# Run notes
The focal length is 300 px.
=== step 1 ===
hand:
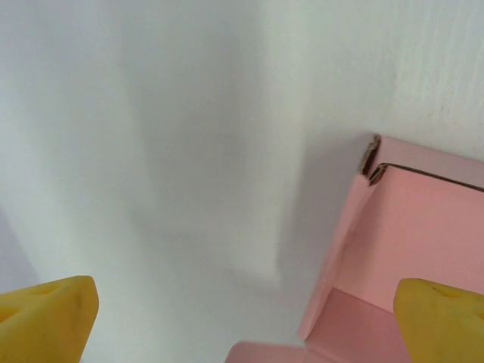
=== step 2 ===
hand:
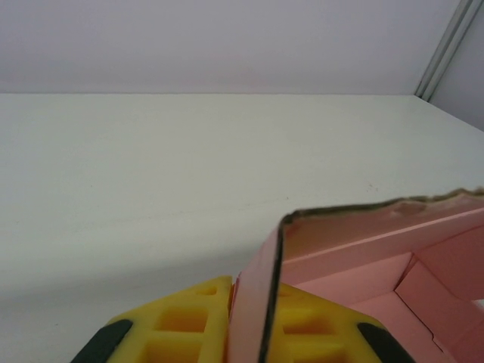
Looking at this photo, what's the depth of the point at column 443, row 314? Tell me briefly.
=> Looks like 193 mm.
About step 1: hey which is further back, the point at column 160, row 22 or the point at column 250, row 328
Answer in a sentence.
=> The point at column 250, row 328 lies farther out.
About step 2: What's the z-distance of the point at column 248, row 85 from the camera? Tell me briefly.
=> Roughly 552 mm from the viewpoint.
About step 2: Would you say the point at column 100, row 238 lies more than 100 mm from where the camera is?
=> yes
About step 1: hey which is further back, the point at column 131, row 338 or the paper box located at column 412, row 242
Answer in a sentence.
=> The point at column 131, row 338 is more distant.
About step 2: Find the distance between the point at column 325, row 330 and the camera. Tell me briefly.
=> Approximately 66 mm.
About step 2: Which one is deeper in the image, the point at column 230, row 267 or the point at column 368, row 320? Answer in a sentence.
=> That's the point at column 230, row 267.
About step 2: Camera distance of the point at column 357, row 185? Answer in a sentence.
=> It's roughly 342 mm from the lens.
